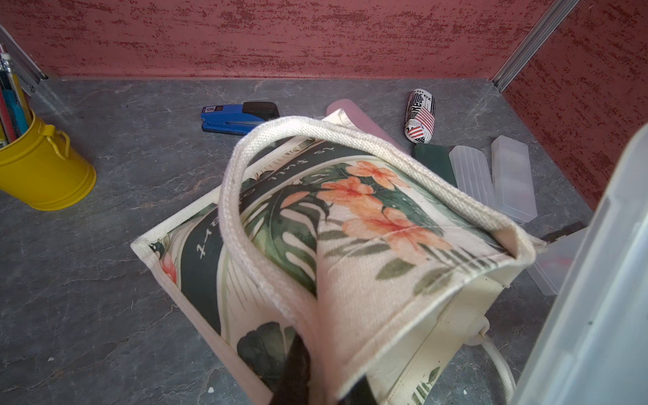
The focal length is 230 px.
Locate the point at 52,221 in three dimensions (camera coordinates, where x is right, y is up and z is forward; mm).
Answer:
(-405, -26, 338)

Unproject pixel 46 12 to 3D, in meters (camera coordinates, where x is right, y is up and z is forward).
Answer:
(-0.500, 0.322, 0.406)

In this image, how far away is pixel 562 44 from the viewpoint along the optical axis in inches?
23.31

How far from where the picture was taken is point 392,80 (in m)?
0.631

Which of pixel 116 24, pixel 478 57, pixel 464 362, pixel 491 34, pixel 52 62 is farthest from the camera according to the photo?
pixel 478 57

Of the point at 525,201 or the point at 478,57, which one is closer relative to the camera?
the point at 525,201

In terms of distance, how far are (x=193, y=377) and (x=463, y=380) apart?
1.168ft

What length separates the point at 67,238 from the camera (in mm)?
330

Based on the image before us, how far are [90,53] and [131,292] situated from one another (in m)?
0.491

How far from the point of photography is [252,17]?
0.471 meters

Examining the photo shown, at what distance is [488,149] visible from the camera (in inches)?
21.87

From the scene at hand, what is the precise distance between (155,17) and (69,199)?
35.1 centimetres

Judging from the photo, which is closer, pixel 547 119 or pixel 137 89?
pixel 137 89

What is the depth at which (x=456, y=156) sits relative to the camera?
503 mm

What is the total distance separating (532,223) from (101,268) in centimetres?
74.7

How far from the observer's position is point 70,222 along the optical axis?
0.341 meters

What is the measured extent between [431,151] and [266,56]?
0.429 m

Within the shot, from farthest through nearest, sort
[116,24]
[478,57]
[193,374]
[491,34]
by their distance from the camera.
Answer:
[478,57], [491,34], [116,24], [193,374]

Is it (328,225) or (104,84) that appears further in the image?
(104,84)

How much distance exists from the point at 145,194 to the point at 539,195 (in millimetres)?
778

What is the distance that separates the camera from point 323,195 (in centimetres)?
12.7

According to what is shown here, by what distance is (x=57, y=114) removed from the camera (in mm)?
424

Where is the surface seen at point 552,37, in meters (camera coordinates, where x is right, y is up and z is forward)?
(0.599, 0.406, 0.610)
